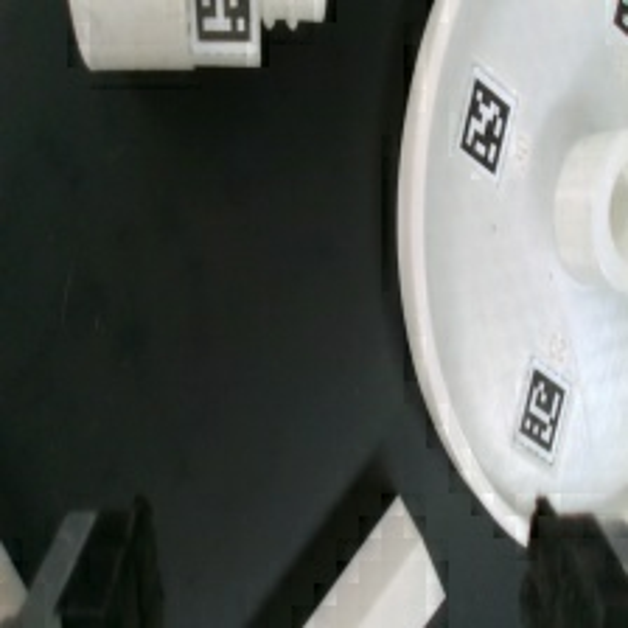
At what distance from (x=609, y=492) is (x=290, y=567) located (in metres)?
0.18

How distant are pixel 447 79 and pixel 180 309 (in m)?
0.14

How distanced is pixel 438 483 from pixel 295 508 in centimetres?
7.4

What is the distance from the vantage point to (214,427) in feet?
0.68

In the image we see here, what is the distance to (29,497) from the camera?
0.640 feet

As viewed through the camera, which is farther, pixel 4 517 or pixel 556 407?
pixel 556 407

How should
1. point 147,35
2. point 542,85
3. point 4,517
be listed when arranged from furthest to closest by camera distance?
point 542,85, point 4,517, point 147,35

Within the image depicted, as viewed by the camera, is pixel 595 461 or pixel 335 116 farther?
pixel 595 461

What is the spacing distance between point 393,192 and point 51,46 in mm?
154

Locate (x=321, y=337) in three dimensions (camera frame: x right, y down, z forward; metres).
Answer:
(0.001, 0.008, 0.213)

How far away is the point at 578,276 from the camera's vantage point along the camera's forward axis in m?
0.22

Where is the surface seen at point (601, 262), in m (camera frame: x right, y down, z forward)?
(0.129, -0.012, 0.203)

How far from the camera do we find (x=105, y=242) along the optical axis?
194 mm

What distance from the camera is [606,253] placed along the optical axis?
0.20 m

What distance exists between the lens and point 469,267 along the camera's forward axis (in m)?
0.22

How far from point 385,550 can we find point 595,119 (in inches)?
6.40

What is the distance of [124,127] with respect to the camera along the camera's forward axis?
0.19 metres

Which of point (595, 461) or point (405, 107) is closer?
point (405, 107)

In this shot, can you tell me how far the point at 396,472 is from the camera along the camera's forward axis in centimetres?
22.4

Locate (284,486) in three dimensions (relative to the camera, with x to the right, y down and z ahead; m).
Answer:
(-0.016, 0.048, 0.215)

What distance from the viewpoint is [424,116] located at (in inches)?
7.84

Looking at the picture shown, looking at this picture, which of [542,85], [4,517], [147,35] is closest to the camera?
[147,35]

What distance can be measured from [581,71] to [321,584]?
19.5 cm
